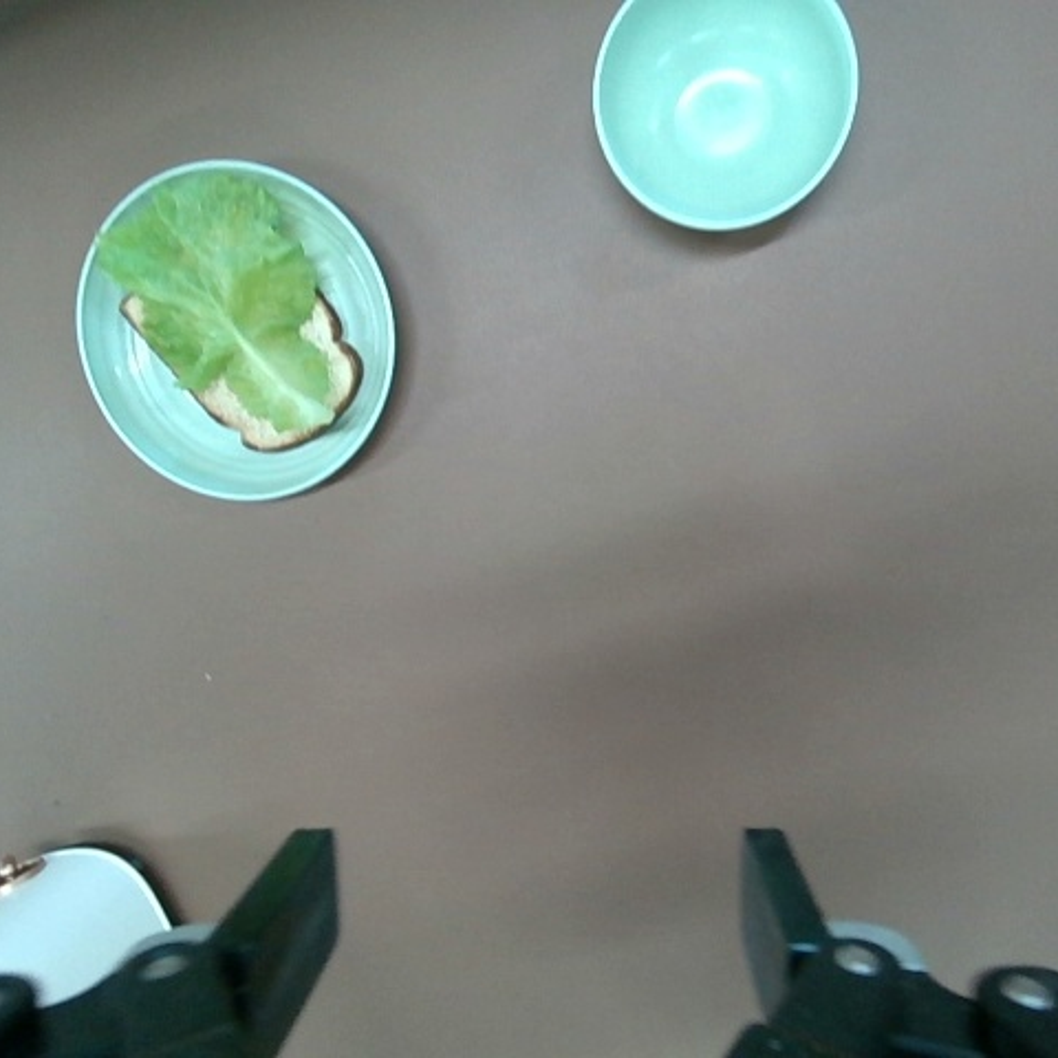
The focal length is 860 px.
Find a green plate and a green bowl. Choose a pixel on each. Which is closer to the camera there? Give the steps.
Green plate: at (148, 408), depth ≈ 53.5 cm
Green bowl: at (721, 98), depth ≈ 47.1 cm
Depths: 47.1 < 53.5
Closer to the camera: green bowl
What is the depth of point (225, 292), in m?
0.49
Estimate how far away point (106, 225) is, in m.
0.49
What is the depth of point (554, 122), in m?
0.49
